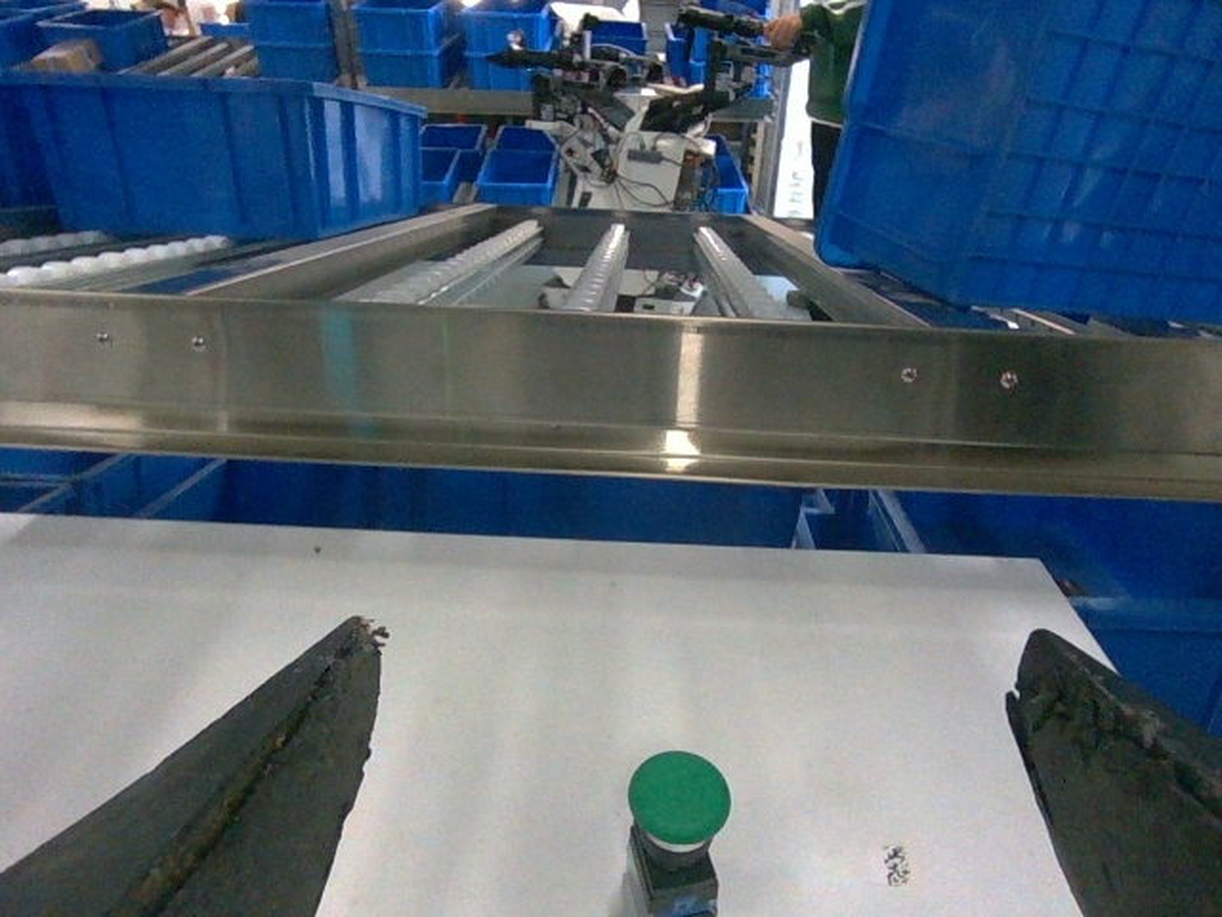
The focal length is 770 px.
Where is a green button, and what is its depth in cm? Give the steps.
Location: (676, 791)
Opposite edges: (629, 797), (730, 797)
Apparent span = 730 - 629 = 101 px
True span: about 3.8 cm
Depth = focal length * true span / apparent span = 770 * 3.8 / 101 = 29.0 cm
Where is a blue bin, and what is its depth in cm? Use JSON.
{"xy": [287, 161], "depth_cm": 87.6}
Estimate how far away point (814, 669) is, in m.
0.446
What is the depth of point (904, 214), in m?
0.552
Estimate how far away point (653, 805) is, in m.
0.280
